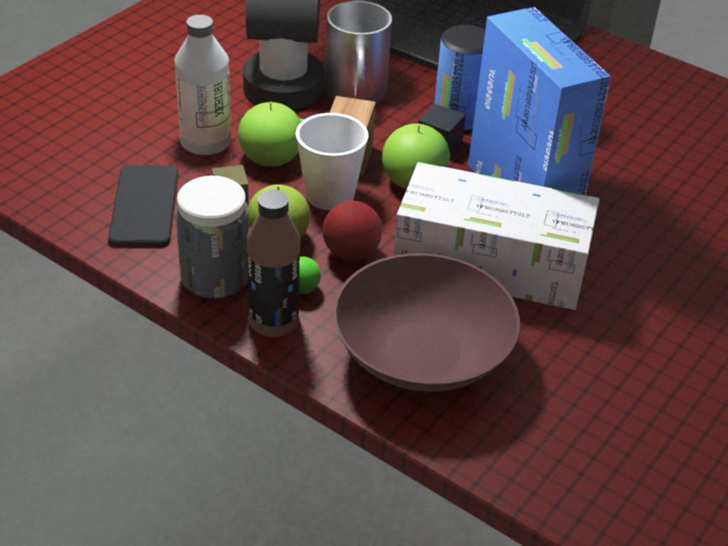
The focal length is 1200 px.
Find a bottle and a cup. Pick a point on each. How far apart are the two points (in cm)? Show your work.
Bottle: pixel (202, 89), depth ≈ 142.7 cm
Cup: pixel (330, 170), depth ≈ 137.0 cm
Gap across the image ≈ 18.3 cm
Depth gap = 142.7 − 137.0 = 5.7 cm
Total distance = √(gap across the image² + depth gap²) = √(18.3² + 5.7²) = 19.2 cm
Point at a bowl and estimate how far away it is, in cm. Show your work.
Pixel: (426, 321)
Edges: (334, 322), (519, 322)
Size in the image = 519 − 334 = 185 px
Real size ≈ 18.8 cm
Distance = focal length × real size / size in the image = 1200 × 18.8 / 185 = 121.9 cm
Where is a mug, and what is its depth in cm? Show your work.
Pixel: (357, 52)
Edges: (326, 49), (389, 52)
Size in the image = √((389 − 326)² + (52 − 49)²) = 63 px
Real size ≈ 8.1 cm
Distance = focal length × real size / size in the image = 1200 × 8.1 / 63 = 154.3 cm
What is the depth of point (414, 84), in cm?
162.8
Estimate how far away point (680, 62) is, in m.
1.70
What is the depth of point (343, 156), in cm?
135.7
